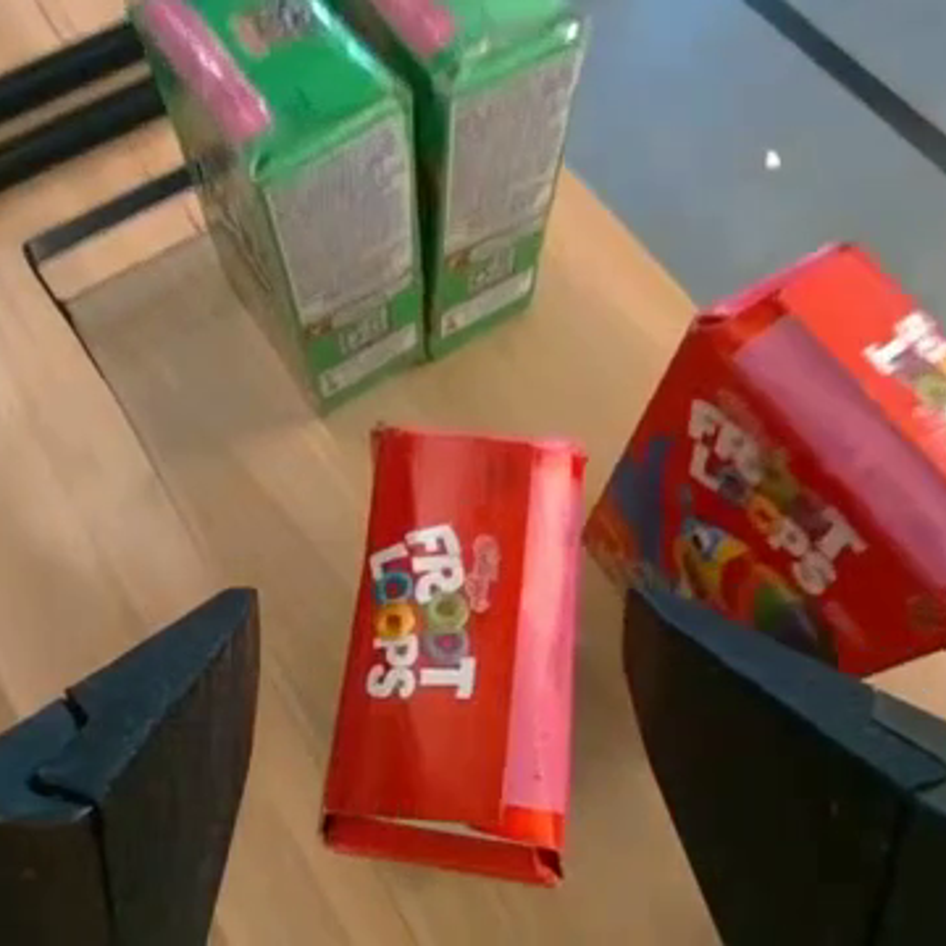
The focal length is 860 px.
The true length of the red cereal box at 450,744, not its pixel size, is 7.1 centimetres.
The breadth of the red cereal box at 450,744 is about 3.6 centimetres.
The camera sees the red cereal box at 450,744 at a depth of 12.9 centimetres.
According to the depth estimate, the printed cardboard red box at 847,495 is 15.3 centimetres from the camera.
